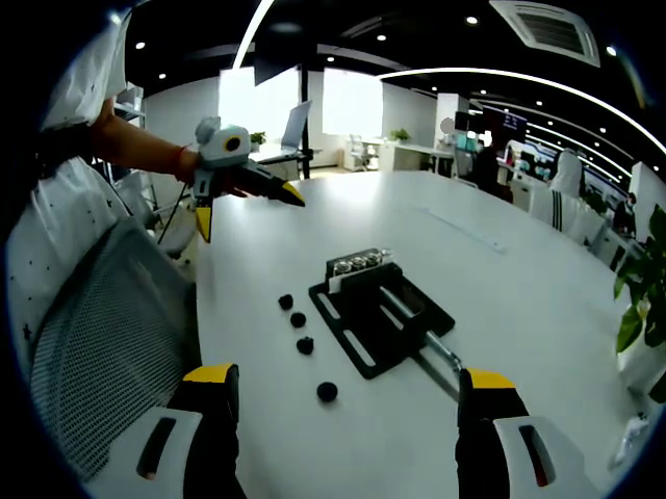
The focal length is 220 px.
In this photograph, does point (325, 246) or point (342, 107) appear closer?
point (325, 246)

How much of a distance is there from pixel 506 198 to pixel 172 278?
279.5cm

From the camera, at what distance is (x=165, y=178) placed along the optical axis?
2822 mm

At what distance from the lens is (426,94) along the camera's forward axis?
465.3 centimetres

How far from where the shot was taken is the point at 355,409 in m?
0.174

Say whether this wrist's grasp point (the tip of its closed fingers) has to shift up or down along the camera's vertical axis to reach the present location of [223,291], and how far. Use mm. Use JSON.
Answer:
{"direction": "up", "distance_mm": 24}

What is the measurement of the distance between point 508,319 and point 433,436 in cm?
21.1

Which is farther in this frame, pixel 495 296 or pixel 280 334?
pixel 495 296

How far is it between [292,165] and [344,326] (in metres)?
1.147

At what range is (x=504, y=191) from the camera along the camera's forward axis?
190.5 centimetres

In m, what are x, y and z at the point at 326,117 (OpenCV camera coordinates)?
(-0.384, -3.292, 4.079)

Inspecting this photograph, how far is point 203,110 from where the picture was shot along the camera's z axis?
2716 mm

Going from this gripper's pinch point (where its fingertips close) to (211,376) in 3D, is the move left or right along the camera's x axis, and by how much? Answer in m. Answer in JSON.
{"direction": "left", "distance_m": 0.064}

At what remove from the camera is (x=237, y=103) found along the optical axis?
2.988 metres

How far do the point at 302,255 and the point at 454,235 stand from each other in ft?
1.140

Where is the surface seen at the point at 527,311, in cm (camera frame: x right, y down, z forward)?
(30.2, 7.3, 26.7)

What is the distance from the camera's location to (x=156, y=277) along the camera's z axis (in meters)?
0.239

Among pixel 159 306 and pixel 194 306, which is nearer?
pixel 159 306

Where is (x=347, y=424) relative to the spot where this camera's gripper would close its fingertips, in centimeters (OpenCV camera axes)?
(-0.1, 7.9, 3.5)

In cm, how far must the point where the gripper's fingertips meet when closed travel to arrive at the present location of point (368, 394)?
8.8

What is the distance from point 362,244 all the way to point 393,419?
12.26 inches

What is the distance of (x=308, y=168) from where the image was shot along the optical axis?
1.011m

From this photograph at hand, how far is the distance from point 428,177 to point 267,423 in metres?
1.164

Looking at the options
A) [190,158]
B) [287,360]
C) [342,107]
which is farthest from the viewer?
[342,107]

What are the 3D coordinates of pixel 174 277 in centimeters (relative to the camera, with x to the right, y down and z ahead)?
(-26.6, 1.6, 27.4)

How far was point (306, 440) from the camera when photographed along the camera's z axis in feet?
0.481

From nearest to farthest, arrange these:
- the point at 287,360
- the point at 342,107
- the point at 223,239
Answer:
the point at 287,360 → the point at 223,239 → the point at 342,107
